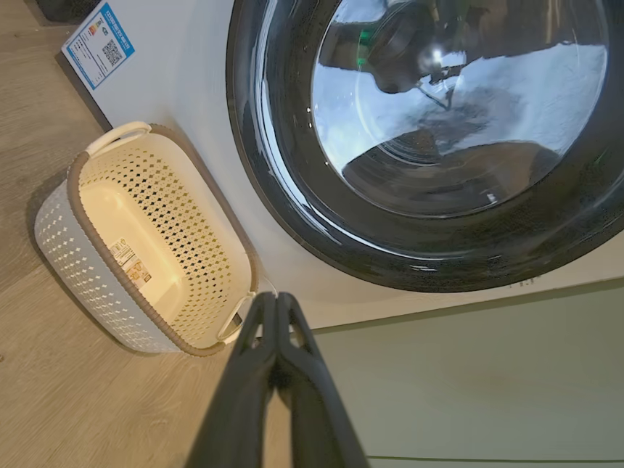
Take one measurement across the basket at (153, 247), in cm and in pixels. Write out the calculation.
Real size ≈ 24.8 cm
Endpoints: (80, 300), (223, 198)
Apparent size = √((223 - 80)² + (300 - 198)²) = 176 px
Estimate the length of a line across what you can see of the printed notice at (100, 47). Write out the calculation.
Real size ≈ 7.3 cm
Endpoints: (82, 28), (118, 66)
Apparent size = √((118 - 82)² + (66 - 28)²) = 52 px
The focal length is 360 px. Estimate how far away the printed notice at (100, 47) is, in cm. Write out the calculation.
Distance from the camera = focal length · real size / apparent size = 360 · 7.3 / 52 = 50.5 cm
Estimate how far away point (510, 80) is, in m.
0.362
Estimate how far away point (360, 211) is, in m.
0.469
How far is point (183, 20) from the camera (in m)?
0.435
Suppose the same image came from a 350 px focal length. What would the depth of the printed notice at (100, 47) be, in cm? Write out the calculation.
Distance from the camera = focal length · real size / apparent size = 350 · 7.3 / 52 = 49.1 cm
